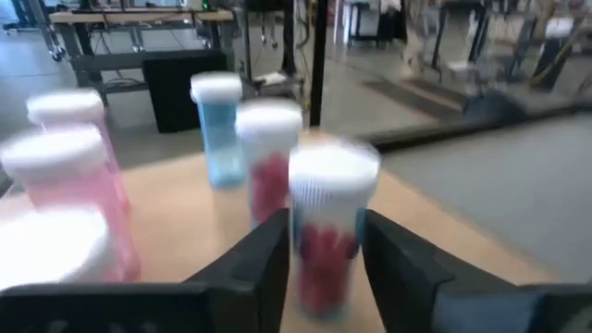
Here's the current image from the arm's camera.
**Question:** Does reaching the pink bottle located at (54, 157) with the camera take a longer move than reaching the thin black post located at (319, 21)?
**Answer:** no

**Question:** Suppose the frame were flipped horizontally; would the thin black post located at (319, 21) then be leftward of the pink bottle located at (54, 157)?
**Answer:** yes

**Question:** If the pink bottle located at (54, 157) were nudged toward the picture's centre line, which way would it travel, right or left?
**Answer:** right

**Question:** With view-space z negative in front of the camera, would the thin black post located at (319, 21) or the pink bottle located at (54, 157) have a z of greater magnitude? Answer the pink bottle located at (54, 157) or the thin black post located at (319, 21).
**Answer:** the thin black post

